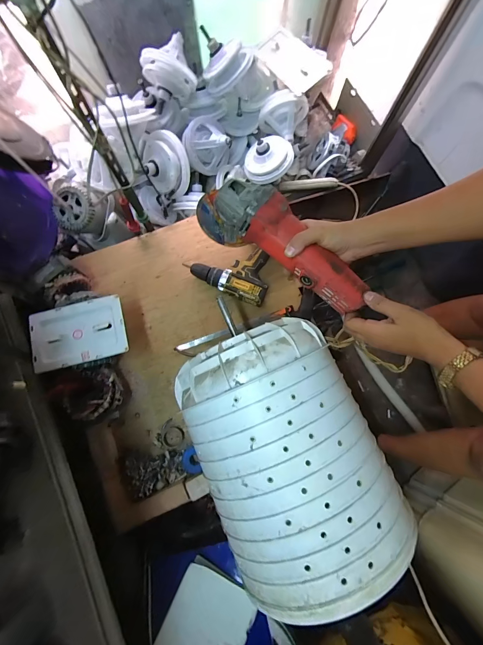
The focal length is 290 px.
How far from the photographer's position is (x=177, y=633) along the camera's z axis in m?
0.579

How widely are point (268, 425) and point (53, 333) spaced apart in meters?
0.488

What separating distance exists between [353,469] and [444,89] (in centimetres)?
88.7

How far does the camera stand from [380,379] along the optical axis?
1.051 meters

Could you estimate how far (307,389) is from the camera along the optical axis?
424 mm

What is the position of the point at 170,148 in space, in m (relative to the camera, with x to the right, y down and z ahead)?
(-0.188, -0.461, 0.780)

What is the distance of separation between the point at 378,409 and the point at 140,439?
2.561 ft

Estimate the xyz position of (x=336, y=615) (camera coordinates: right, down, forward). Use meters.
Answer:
(0.117, 0.363, 0.363)

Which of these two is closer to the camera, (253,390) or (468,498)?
(253,390)

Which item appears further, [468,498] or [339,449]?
[468,498]

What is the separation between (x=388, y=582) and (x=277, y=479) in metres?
0.181

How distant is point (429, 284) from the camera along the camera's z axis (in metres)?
1.046

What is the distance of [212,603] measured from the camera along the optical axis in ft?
2.002

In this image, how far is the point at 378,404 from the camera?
1.014 m

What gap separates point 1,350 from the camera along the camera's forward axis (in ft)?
2.001

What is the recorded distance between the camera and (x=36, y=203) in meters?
0.716

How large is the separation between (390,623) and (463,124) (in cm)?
133.0

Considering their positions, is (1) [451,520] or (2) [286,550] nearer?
(2) [286,550]

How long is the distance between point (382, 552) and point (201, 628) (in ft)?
1.485

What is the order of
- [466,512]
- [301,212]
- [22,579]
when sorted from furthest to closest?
[301,212]
[466,512]
[22,579]

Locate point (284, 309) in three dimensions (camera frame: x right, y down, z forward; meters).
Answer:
(0.108, -0.033, 0.741)

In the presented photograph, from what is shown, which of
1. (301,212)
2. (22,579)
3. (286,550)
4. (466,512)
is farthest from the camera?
(301,212)

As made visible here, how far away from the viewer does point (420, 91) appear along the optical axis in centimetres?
76.7
